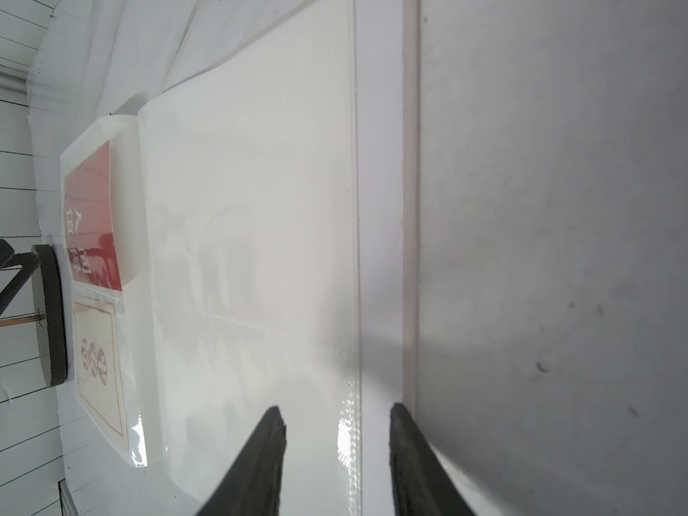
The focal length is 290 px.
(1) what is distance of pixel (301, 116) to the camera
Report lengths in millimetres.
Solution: I'd say 110 millimetres.
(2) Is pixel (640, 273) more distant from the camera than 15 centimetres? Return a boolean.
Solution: False
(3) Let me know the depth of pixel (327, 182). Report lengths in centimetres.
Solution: Pixel (327, 182) sits about 10.4 centimetres away.
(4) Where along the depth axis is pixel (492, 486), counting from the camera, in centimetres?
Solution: I'd say 8.3 centimetres.
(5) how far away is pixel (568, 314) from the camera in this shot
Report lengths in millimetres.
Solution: Estimated at 71 millimetres.
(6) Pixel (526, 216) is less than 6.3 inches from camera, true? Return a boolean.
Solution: True
